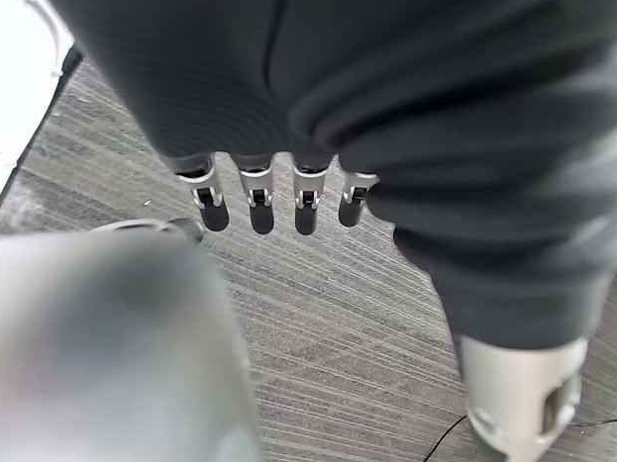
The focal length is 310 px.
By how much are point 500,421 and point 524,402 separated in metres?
0.025

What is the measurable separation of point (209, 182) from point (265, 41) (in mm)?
90

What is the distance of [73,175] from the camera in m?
0.520

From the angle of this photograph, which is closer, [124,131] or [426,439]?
[124,131]

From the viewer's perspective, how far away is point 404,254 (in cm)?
9.0

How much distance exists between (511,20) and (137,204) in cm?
60.0

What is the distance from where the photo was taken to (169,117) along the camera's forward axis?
0.273ft

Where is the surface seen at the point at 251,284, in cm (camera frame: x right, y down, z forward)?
(-12.1, 11.2, 64.5)

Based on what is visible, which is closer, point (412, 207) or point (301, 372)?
point (412, 207)

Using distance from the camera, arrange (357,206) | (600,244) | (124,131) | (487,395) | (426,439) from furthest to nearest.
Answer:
(426,439), (124,131), (357,206), (487,395), (600,244)

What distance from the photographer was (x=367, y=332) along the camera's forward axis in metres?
0.760

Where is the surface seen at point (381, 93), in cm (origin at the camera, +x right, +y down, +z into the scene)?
(1.4, -2.6, 6.1)

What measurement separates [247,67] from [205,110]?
1.9cm

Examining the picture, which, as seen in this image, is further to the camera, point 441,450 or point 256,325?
point 441,450

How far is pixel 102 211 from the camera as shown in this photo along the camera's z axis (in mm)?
537

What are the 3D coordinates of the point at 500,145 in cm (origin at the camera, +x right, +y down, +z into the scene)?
(3.4, -1.5, 5.5)

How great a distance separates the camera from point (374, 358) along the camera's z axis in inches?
30.73

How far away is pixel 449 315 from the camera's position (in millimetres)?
90

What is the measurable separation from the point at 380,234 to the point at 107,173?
1.808 ft

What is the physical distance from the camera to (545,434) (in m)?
0.099

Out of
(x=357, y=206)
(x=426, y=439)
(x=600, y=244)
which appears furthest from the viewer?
(x=426, y=439)

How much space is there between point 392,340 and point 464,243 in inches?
31.52

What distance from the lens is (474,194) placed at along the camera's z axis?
0.205 ft
